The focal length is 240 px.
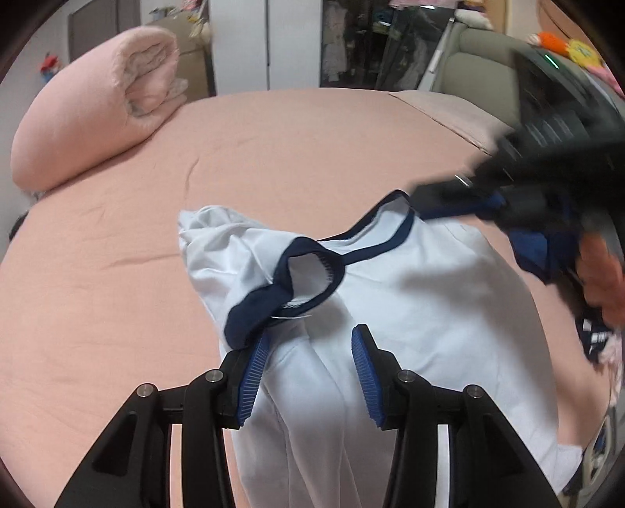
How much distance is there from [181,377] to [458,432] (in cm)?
21.2

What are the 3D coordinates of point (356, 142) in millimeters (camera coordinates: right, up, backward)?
(104, 264, -470)

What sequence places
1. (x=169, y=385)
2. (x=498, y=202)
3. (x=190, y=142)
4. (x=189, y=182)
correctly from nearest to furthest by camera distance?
(x=498, y=202), (x=169, y=385), (x=189, y=182), (x=190, y=142)

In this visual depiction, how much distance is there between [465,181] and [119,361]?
13.55 inches

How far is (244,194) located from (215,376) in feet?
1.006

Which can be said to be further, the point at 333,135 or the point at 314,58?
the point at 314,58

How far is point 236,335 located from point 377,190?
0.322 m

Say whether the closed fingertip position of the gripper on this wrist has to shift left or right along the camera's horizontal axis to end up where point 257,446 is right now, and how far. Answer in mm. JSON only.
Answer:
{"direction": "left", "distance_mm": 35}

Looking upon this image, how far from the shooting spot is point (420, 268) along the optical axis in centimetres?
22.3

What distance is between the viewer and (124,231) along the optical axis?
11.61 inches

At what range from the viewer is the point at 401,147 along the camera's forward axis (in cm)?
47.1

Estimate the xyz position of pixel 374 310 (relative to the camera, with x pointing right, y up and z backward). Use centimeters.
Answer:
(5.7, -4.0, -20.4)

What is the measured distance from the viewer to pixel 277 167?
0.392 metres

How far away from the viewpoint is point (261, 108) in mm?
654

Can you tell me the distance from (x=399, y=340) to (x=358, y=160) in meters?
0.343

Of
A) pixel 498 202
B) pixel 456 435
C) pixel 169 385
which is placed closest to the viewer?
pixel 456 435

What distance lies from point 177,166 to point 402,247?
443mm

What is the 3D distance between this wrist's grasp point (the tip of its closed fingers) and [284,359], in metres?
0.032

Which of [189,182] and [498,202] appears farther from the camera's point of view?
[189,182]

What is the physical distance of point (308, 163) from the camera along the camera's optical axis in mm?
400

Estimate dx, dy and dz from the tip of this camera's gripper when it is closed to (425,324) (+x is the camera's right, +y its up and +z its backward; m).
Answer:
(0.104, -0.018, -0.061)

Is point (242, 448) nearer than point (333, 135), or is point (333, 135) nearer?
point (242, 448)

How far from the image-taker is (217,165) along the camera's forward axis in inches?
15.90

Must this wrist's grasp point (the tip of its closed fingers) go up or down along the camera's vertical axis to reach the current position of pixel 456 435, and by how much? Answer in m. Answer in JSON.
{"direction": "down", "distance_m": 0.026}

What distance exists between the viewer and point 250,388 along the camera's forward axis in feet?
0.287

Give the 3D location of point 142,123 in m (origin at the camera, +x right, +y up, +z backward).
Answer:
(-0.507, 0.427, -0.509)

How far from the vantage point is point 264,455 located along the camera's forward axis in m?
0.125
